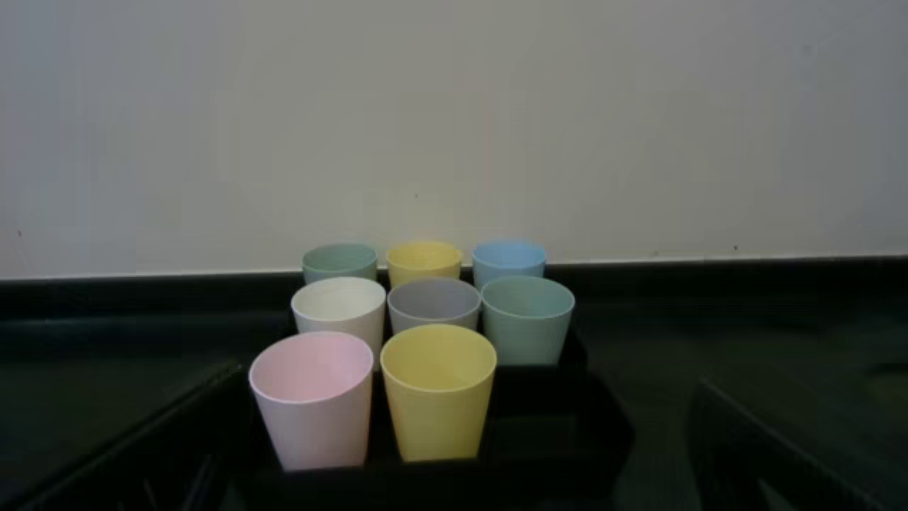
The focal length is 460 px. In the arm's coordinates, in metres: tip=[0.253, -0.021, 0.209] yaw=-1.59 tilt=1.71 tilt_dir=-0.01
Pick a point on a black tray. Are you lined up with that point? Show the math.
Black tray: at (559, 433)
Going straight down, the gripper lands: below the image
Offset right in the image: about 0.074 m
Offset up in the image: about 0.219 m
Image right, in the arm's axes = (cos(yaw), sin(yaw)) = (cos(-1.59), sin(-1.59)) = (-0.019, -1.000)
Image up, in the arm's axes = (-sin(yaw), cos(yaw)) = (1.000, -0.019)
Move = offset right * image right + offset up * image up = 0.074 * (-0.019, -1.000) + 0.219 * (1.000, -0.019) = (0.218, -0.078) m
Goal = tip + move = (0.253, -0.021) + (0.218, -0.078) = (0.471, -0.099) m
Length of the move = sqrt(0.218^2 + (-0.078)^2) = 0.232 m
Lined up (within 0.02 m)? 0.232 >= 0.02, so no
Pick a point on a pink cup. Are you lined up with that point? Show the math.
Pink cup: at (309, 374)
Going straight down, the gripper lands: below the image
Offset right in the image: about -0.109 m
Offset up in the image: about 0.195 m
Image right, in the arm's axes = (cos(yaw), sin(yaw)) = (cos(-1.59), sin(-1.59)) = (-0.019, -1.000)
Image up, in the arm's axes = (-sin(yaw), cos(yaw)) = (1.000, -0.019)
Move = offset right * image right + offset up * image up = -0.109 * (-0.019, -1.000) + 0.195 * (1.000, -0.019) = (0.197, 0.105) m
Goal = tip + move = (0.253, -0.021) + (0.197, 0.105) = (0.450, 0.084) m
Length of the move = sqrt(0.197^2 + 0.105^2) = 0.223 m
Lined up (within 0.02 m)? 0.223 >= 0.02, so no
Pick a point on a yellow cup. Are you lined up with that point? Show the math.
Yellow cup: at (440, 359)
Going straight down, the gripper lands: below the image
Offset right in the image: about -0.018 m
Offset up in the image: about 0.217 m
Image right, in the arm's axes = (cos(yaw), sin(yaw)) = (cos(-1.59), sin(-1.59)) = (-0.019, -1.000)
Image up, in the arm's axes = (-sin(yaw), cos(yaw)) = (1.000, -0.019)
Move = offset right * image right + offset up * image up = -0.018 * (-0.019, -1.000) + 0.217 * (1.000, -0.019) = (0.217, 0.014) m
Goal = tip + move = (0.253, -0.021) + (0.217, 0.014) = (0.470, -0.007) m
Length of the move = sqrt(0.217^2 + 0.014^2) = 0.217 m
Lined up (within 0.02 m)? 0.217 >= 0.02, so no
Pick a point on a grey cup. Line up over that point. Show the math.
Grey cup: at (433, 300)
Going straight down, the gripper lands: below the image
Offset right in the image: about -0.031 m
Offset up in the image: about 0.297 m
Image right, in the arm's axes = (cos(yaw), sin(yaw)) = (cos(-1.59), sin(-1.59)) = (-0.019, -1.000)
Image up, in the arm's axes = (-sin(yaw), cos(yaw)) = (1.000, -0.019)
Move = offset right * image right + offset up * image up = -0.031 * (-0.019, -1.000) + 0.297 * (1.000, -0.019) = (0.298, 0.025) m
Goal = tip + move = (0.253, -0.021) + (0.298, 0.025) = (0.551, 0.004) m
Length of the move = sqrt(0.298^2 + 0.025^2) = 0.299 m
Lined up already (within 0.02 m)? 0.299 >= 0.02, so no
